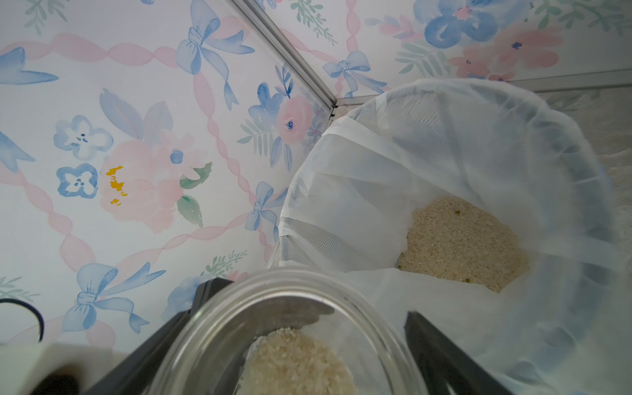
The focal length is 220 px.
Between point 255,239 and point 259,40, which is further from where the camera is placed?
point 255,239

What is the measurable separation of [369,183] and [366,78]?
41.7 cm

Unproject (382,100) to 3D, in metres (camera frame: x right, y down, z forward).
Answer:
(0.081, -0.091, 0.222)

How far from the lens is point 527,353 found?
0.110m

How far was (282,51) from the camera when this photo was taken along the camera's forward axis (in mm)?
600

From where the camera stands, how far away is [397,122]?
9.32 inches

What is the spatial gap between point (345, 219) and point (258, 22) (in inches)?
20.74

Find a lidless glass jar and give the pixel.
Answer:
[274, 301]

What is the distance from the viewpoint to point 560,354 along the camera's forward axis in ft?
0.336

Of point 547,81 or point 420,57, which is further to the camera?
point 420,57

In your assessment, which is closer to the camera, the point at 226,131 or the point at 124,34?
the point at 124,34

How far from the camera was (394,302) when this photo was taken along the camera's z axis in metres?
0.240

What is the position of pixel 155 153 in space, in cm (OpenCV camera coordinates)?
(-31.5, -8.9, 47.5)

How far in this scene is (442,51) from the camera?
1.383 ft

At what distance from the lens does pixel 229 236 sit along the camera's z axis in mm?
631

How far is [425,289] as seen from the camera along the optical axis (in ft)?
0.887

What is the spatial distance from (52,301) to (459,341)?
67.0 cm

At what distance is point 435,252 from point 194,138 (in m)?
0.540
